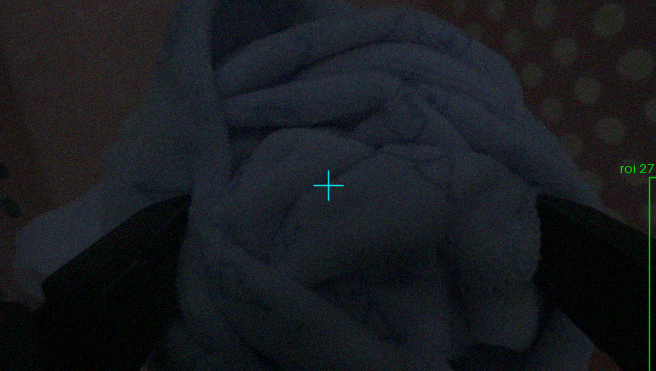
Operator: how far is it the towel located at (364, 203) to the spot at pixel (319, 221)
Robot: 0.4 in
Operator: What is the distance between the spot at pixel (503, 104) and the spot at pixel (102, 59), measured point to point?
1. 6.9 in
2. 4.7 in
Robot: 1.
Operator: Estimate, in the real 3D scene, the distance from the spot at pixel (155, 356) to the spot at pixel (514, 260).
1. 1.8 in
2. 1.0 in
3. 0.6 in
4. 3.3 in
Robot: 4.
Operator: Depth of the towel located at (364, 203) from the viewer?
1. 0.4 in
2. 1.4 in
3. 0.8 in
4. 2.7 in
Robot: 4.
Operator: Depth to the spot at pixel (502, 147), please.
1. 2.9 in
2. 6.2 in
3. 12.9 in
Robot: 1.
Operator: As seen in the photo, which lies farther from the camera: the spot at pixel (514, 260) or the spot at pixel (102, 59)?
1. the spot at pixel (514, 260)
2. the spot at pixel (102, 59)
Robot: 2.
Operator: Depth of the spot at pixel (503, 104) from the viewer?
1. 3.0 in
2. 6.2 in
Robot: 1.
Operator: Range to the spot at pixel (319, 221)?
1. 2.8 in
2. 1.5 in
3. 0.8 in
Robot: 1.
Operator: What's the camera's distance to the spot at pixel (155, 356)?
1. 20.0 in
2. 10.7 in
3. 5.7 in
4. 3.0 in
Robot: 4.
